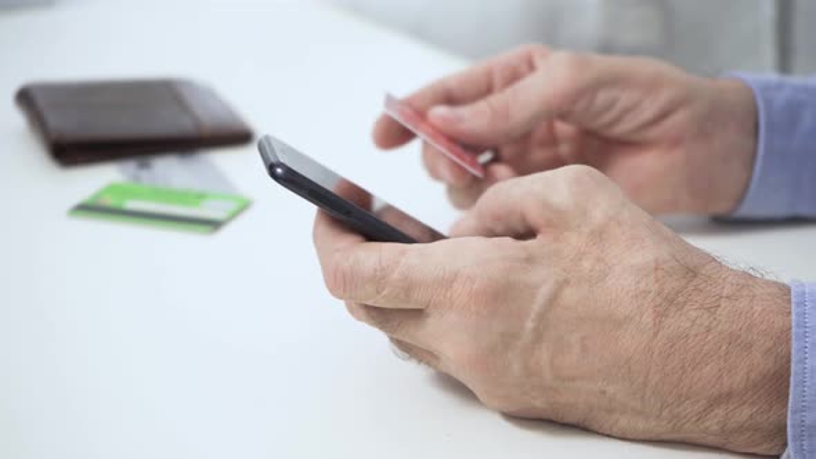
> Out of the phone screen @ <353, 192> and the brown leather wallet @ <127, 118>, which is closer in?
the phone screen
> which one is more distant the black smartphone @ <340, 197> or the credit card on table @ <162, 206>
the credit card on table
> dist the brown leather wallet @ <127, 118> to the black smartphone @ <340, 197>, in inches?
9.8 in
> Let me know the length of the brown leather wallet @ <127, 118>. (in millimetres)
115 mm
